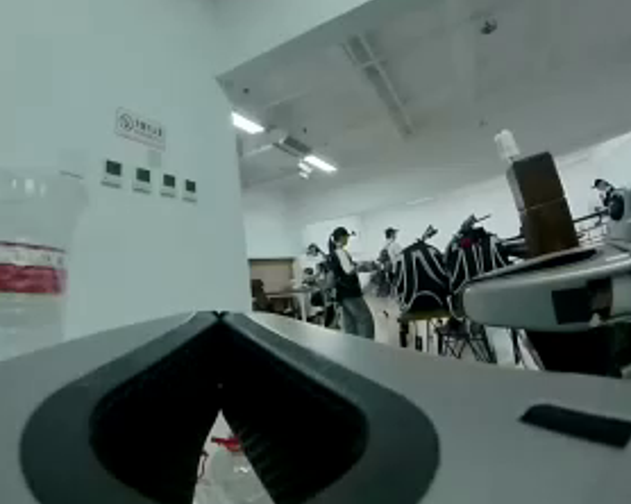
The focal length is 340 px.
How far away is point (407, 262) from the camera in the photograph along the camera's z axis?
7.975 ft

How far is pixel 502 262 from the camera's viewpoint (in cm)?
198.0

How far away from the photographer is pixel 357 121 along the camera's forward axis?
528.9 cm

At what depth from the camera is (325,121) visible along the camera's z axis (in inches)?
204.25

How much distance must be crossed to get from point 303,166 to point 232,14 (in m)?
4.079

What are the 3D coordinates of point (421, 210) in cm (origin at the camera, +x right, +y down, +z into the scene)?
(177.8, -64.8, 586.9)

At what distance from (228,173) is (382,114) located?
422.1 centimetres

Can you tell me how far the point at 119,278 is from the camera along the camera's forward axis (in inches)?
41.14

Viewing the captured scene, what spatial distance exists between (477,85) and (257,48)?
14.189 ft

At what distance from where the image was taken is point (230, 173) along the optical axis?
1767 mm

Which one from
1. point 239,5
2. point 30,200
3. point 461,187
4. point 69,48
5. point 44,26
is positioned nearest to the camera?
point 30,200

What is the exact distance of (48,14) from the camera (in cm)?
75.1

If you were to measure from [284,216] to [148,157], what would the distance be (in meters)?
4.902

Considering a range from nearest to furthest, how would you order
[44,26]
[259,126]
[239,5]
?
[44,26]
[239,5]
[259,126]

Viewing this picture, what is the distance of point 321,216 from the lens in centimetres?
621.2

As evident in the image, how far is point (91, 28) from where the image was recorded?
93.7 centimetres

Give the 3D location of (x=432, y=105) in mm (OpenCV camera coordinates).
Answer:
(1967, -2222, 5196)

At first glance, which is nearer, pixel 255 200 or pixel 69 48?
pixel 69 48

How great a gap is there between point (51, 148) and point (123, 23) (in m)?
0.749

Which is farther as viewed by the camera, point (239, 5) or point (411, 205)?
point (411, 205)

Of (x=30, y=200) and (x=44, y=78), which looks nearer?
(x=30, y=200)

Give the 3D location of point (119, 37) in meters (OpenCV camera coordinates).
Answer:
(-0.808, -0.872, 1.071)

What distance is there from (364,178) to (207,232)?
4974 mm
